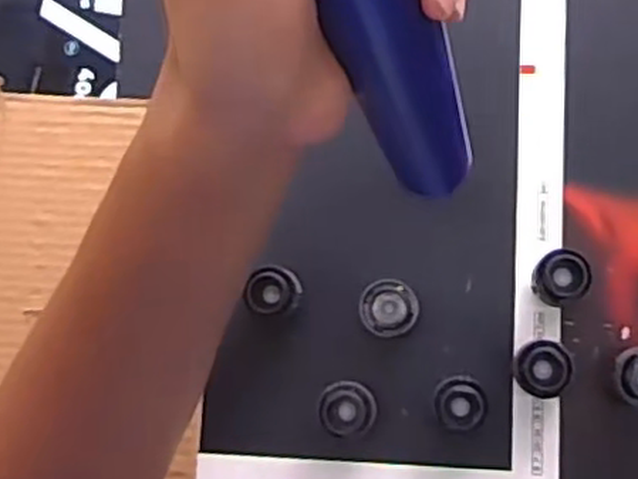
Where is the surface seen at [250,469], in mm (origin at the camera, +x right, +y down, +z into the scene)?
(-36, 123, 443)

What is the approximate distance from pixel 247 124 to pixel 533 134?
9.52 inches

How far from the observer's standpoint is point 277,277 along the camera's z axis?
429mm

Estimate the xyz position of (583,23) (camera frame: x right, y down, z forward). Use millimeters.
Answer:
(142, -116, 442)

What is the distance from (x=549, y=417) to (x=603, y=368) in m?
0.04

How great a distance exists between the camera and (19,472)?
1.159ft

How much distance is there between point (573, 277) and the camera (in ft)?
1.36

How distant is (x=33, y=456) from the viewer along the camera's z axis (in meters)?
0.35

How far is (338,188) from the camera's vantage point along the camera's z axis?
43.6cm

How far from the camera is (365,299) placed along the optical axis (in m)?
0.43

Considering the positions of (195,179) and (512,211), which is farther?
(512,211)

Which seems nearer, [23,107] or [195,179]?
[195,179]

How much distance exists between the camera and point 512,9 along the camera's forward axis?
1.467 feet

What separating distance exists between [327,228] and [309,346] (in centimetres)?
6.4

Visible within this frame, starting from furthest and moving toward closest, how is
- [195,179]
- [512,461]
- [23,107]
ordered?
[23,107], [512,461], [195,179]

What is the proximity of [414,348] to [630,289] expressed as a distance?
0.382ft

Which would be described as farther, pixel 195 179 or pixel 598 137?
pixel 598 137

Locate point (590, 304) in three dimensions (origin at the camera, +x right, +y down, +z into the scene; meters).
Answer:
(0.141, 0.034, 0.426)

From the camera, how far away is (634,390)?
400 millimetres

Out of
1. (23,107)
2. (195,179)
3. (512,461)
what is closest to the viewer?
(195,179)

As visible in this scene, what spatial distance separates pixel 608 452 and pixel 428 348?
0.344ft

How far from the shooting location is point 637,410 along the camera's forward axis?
16.37 inches

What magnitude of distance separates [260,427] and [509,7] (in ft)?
0.86
